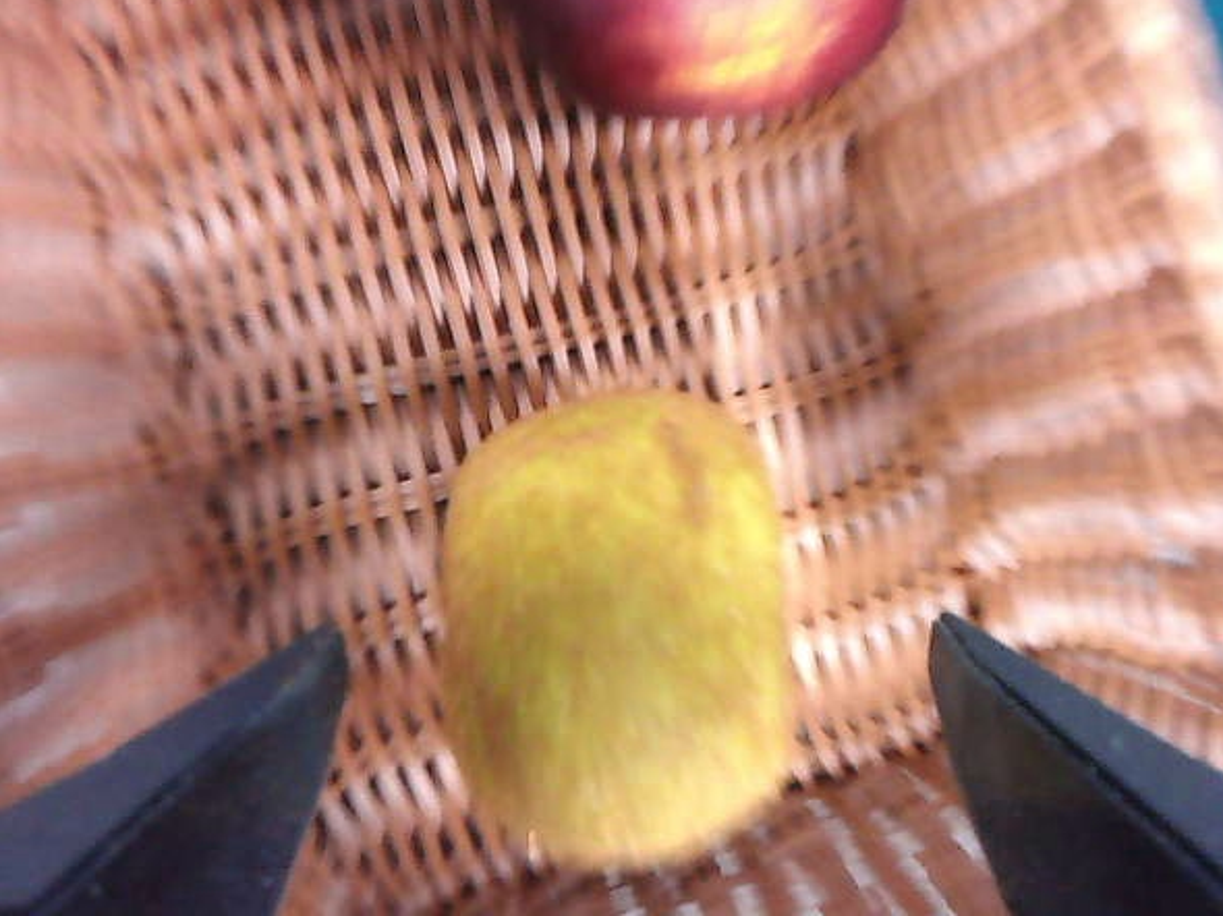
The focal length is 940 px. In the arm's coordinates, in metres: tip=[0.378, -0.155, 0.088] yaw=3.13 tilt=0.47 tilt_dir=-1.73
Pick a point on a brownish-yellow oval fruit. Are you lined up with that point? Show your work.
Brownish-yellow oval fruit: pixel (616, 628)
Where the gripper would land: (647, 643)
Error right in the picture ~ -0.004 m
Error up in the picture ~ 0.002 m
Picture right, in the arm's axes = (cos(yaw), sin(yaw)) = (cos(3.13), sin(3.13)) = (-1.000, 0.012)
Picture up, in the arm's axes = (-sin(yaw), cos(yaw)) = (-0.012, -1.000)
Move = error right * picture right + error up * picture up = -0.004 * (-1.000, 0.012) + 0.002 * (-0.012, -1.000) = (0.004, -0.002) m
Target = tip + move = (0.378, -0.155) + (0.004, -0.002) = (0.382, -0.157) m
Length of the move = sqrt(0.004**2 + (-0.002)**2) = 0.004 m
Lined up (within 0.02 m)? 0.004 < 0.02, so yes
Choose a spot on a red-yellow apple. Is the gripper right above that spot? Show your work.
Red-yellow apple: pixel (699, 7)
Where the gripper would land: (647, 643)
Error right in the picture ~ 0.009 m
Error up in the picture ~ 0.089 m
Picture right, in the arm's axes = (cos(yaw), sin(yaw)) = (cos(3.13), sin(3.13)) = (-1.000, 0.012)
Picture up, in the arm's axes = (-sin(yaw), cos(yaw)) = (-0.012, -1.000)
Move = error right * picture right + error up * picture up = 0.009 * (-1.000, 0.012) + 0.089 * (-0.012, -1.000) = (-0.010, -0.089) m
Target = tip + move = (0.378, -0.155) + (-0.010, -0.089) = (0.368, -0.244) m
Length of the move = sqrt((-0.010)**2 + (-0.089)**2) = 0.090 m
Lined up (within 0.02 m)? 0.090 >= 0.02, so no
